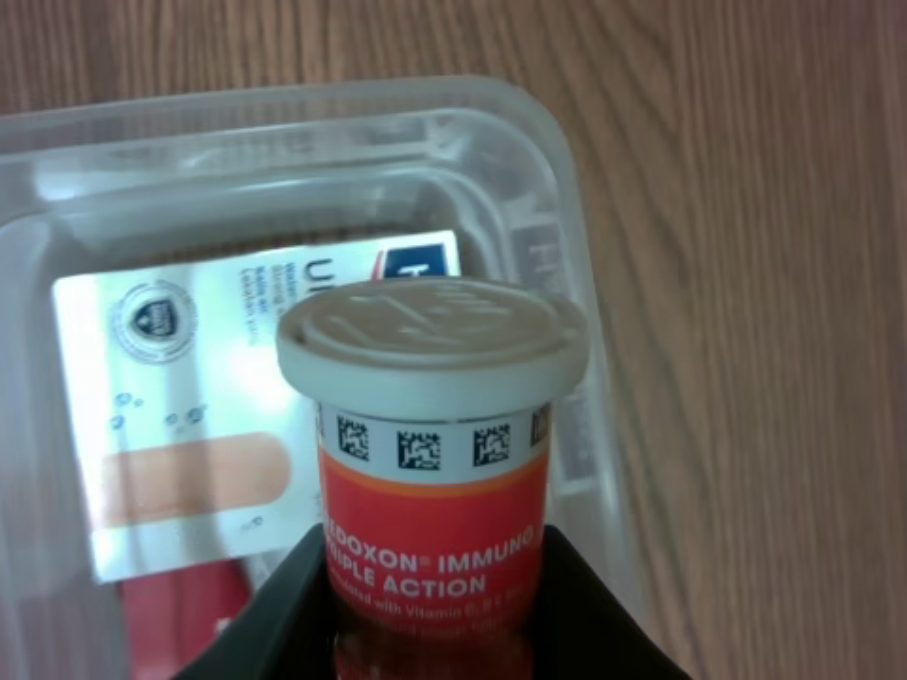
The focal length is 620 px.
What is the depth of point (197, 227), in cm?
19.9
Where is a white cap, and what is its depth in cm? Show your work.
Location: (429, 348)
Endpoints: (278, 349), (586, 349)
Apparent span = 586 − 278 = 308 px
Real span ≈ 3.6 cm
Distance = focal length × real span ÷ apparent span = 620 × 3.6 ÷ 308 = 7.2 cm
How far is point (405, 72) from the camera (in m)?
0.210
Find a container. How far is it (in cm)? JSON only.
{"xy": [282, 180], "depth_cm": 20.3}
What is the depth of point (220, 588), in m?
0.167
